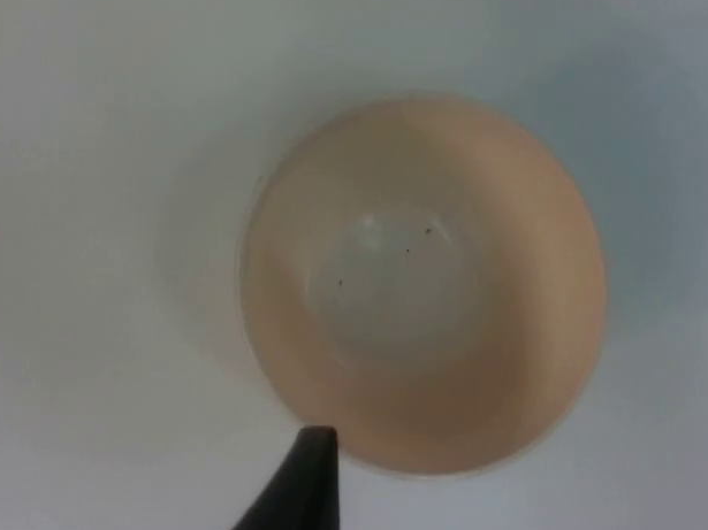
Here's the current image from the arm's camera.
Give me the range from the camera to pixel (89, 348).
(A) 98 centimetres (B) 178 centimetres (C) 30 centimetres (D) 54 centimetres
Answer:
C
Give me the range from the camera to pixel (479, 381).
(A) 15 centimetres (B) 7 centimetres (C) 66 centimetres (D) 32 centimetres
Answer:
D
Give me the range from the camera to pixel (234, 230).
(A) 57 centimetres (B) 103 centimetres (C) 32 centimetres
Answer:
C
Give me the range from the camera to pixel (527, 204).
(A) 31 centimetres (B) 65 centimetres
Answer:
A
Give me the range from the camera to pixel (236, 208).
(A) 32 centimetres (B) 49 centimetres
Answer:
A
